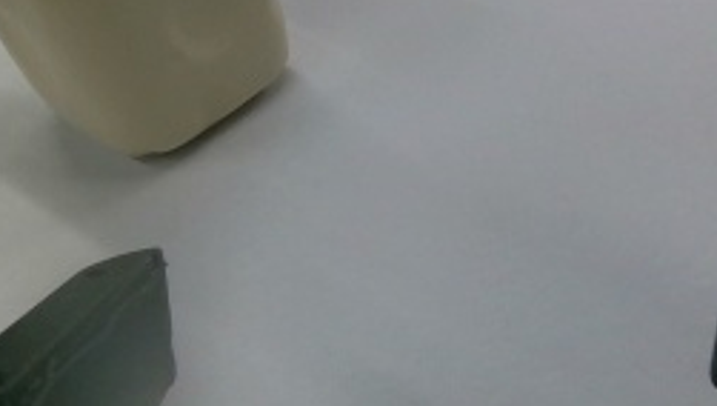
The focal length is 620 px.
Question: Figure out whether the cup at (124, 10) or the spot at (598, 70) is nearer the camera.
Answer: For the spot at (598, 70) versus the cup at (124, 10), closer to the camera is the cup at (124, 10).

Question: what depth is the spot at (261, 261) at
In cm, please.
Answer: The spot at (261, 261) appears at a camera distance of 18.8 centimeters.

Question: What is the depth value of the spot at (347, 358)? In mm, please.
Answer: The spot at (347, 358) appears at a camera distance of 161 millimeters.

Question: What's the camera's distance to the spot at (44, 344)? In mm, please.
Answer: Along the camera's viewing axis, the spot at (44, 344) is 69 millimeters out.

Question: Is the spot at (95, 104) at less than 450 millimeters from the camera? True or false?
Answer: true

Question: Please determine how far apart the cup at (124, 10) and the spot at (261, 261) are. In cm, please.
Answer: As the crow flies, the cup at (124, 10) to the spot at (261, 261) is 8.2 centimeters.

